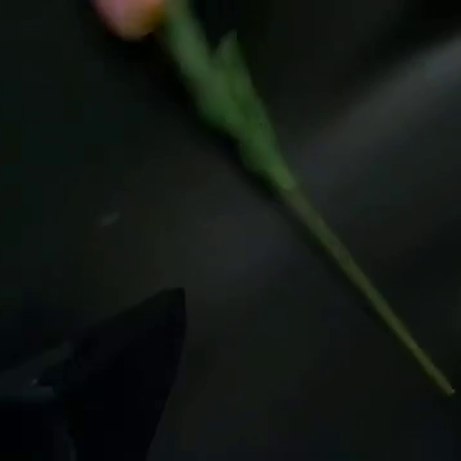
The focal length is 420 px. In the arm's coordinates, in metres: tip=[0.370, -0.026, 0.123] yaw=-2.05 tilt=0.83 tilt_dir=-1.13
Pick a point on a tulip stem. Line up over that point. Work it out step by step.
Tulip stem: at (261, 167)
Spot straight below the gripper: (178, 329)
Error right in the picture ≈ 0.037 m
Error up in the picture ≈ 0.091 m
Picture right, in the arm's axes = (cos(yaw), sin(yaw)) = (cos(-2.05), sin(-2.05)) = (-0.461, -0.887)
Picture up, in the arm's axes = (-sin(yaw), cos(yaw)) = (0.887, -0.461)
Move = error right · picture right + error up · picture up = 0.037 · (-0.461, -0.887) + 0.091 · (0.887, -0.461) = (0.064, -0.075) m
New position = tip + move = (0.370, -0.026) + (0.064, -0.075) = (0.434, -0.101) m
Distance to move = √(0.064² + (-0.075)²) = 0.099 m
Lined up already (within 0.02 m)? 0.099 ≥ 0.02, so no
